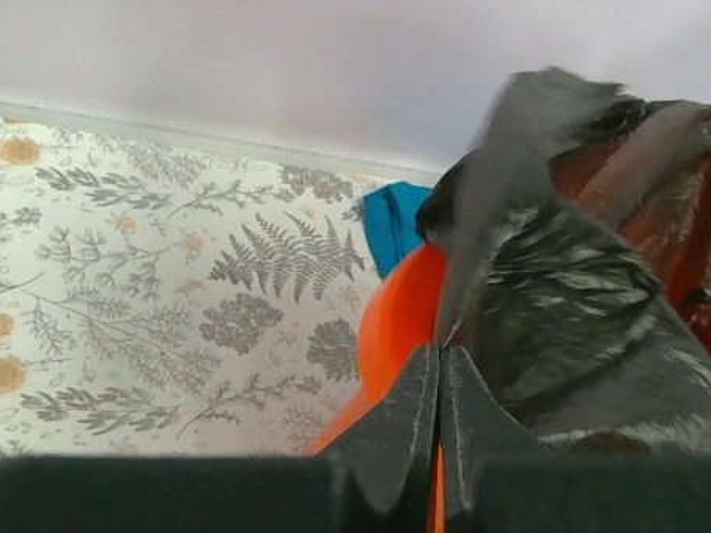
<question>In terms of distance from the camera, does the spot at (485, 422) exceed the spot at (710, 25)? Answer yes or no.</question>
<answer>no</answer>
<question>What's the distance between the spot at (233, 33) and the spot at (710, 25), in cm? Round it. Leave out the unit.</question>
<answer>47</answer>
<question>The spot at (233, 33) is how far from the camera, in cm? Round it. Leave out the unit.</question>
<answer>61</answer>
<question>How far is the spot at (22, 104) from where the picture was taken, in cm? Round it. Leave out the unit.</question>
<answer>64</answer>
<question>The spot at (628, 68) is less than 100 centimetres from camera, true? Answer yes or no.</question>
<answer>yes</answer>
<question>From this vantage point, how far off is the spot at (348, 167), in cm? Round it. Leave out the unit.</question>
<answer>76</answer>
